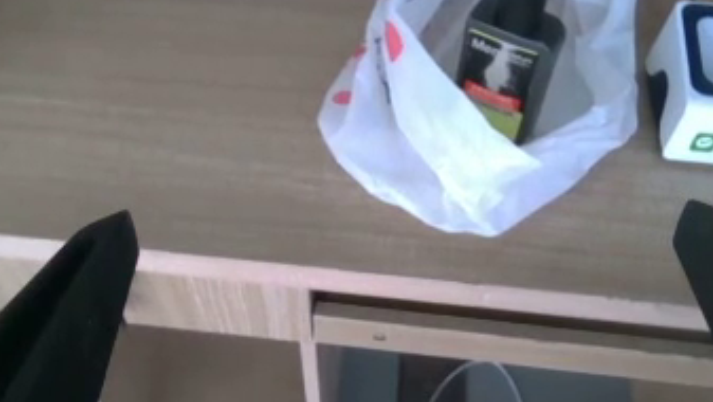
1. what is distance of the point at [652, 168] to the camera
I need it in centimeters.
52 centimeters.
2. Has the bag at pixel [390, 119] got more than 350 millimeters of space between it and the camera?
Yes.
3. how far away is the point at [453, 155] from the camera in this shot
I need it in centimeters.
43 centimeters.
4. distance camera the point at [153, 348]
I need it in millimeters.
1006 millimeters.
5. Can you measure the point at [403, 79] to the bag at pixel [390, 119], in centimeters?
4 centimeters.
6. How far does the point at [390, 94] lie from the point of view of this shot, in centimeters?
48 centimeters.
